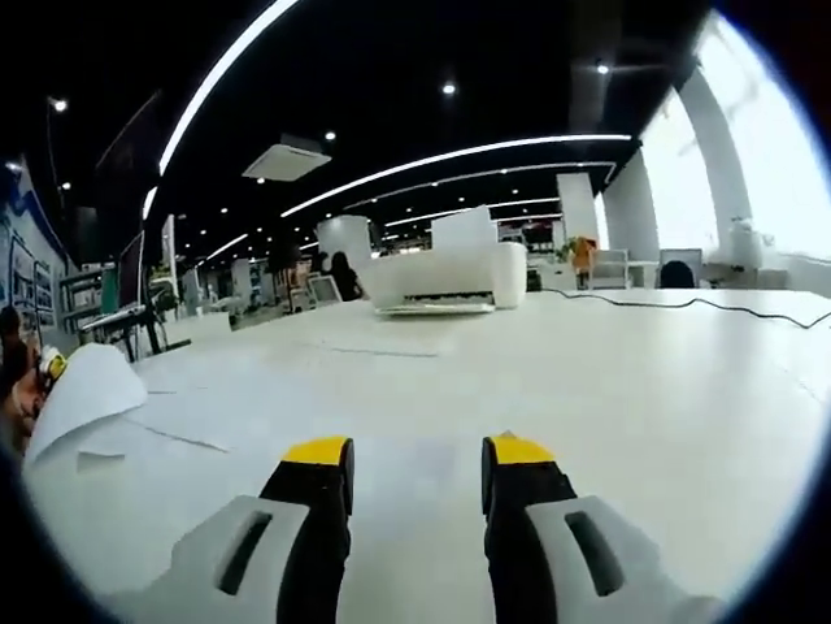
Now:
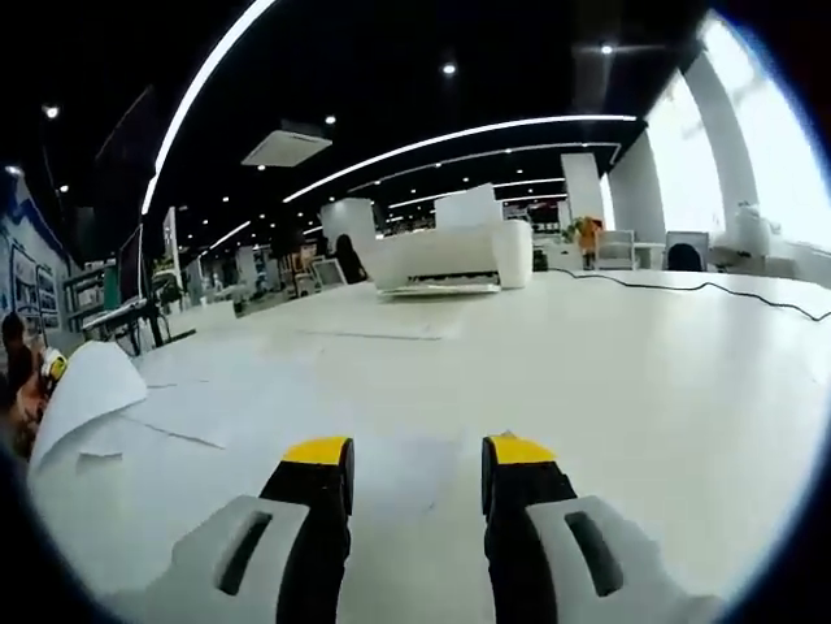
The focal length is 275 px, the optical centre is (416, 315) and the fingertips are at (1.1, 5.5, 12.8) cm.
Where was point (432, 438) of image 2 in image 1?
[429, 444]
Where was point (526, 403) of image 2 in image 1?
[518, 413]
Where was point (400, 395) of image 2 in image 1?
[397, 406]
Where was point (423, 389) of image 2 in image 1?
[420, 401]
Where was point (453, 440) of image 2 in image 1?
[451, 444]
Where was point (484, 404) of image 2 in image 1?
[479, 414]
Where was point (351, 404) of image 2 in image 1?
[349, 413]
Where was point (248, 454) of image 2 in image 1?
[249, 457]
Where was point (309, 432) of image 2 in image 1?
[308, 434]
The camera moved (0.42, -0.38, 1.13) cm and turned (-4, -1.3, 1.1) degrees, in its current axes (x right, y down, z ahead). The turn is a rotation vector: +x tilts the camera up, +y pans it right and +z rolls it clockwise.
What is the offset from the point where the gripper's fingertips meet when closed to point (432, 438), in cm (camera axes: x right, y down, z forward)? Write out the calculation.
Same point in image 1: (429, 444)
Lens distortion: too large to triangulate
Depth ≈ 15.3 cm
Right of the camera ≈ 1.0 cm
Down from the camera ≈ 7.3 cm
Offset = (right, down, depth) − fingertips = (1.0, 7.3, 15.3) − (1.1, 5.5, 12.8) = (-0.1, 1.8, 2.5) cm
Between the fingers? no
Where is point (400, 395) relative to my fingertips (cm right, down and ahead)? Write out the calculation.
Same point in image 1: (397, 406)
Lens distortion: too large to triangulate
Depth ≈ 21.0 cm
Right of the camera ≈ -1.2 cm
Down from the camera ≈ 6.3 cm
Offset = (right, down, depth) − fingertips = (-1.2, 6.3, 21.0) − (1.1, 5.5, 12.8) = (-2.3, 0.8, 8.2) cm
Between the fingers? no
